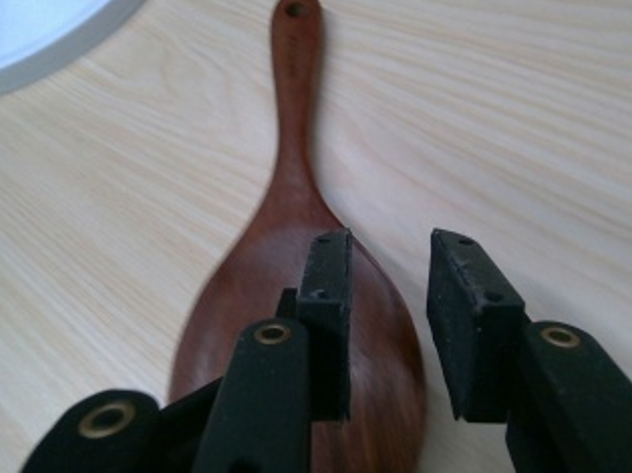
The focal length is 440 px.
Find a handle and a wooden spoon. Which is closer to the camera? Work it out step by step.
Handle: pixel (296, 21), depth: about 19.0 cm
Wooden spoon: pixel (373, 443), depth: about 9.9 cm
Compare the depths: 9.9 < 19.0
Closer: wooden spoon
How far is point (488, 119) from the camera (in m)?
0.168
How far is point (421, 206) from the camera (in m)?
0.157
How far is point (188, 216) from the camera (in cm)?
16.9
